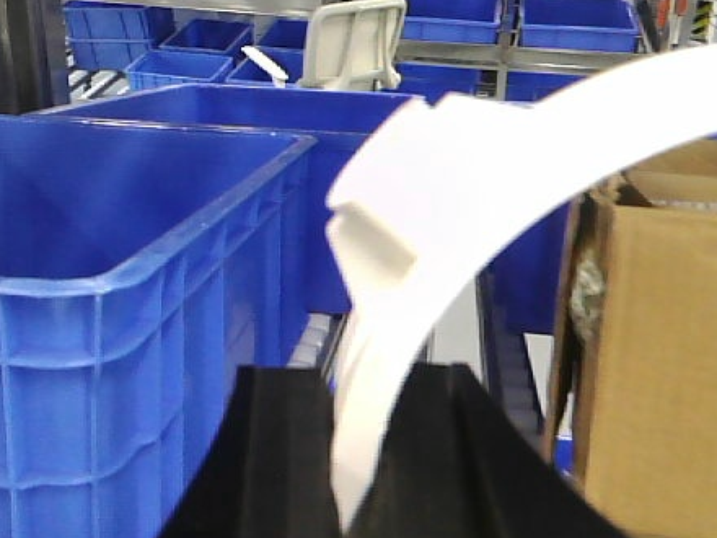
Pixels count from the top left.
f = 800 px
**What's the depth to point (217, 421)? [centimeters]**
around 44.0 cm

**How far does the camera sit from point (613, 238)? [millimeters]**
around 366 mm

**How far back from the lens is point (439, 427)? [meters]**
around 0.102 m

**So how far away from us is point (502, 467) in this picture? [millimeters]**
around 88 mm

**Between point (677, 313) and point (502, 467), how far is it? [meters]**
around 0.306 m

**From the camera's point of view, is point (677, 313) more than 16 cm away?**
yes

